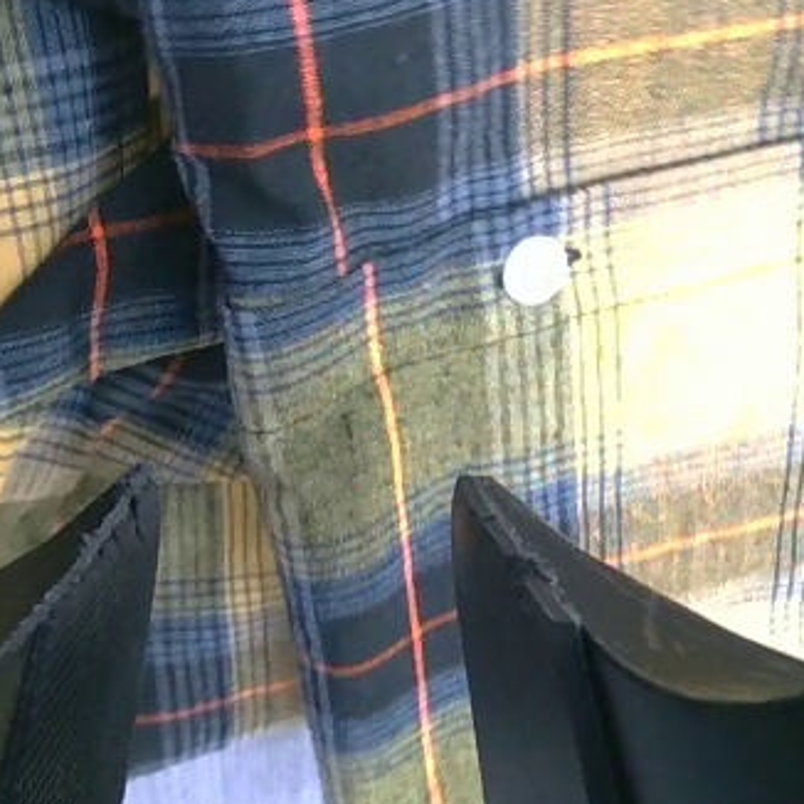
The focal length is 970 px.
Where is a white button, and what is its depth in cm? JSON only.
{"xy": [538, 265], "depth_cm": 17.8}
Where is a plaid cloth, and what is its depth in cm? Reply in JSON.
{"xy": [28, 136], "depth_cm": 16.6}
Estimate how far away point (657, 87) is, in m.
0.168
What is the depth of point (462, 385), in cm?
18.4
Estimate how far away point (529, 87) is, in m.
0.161
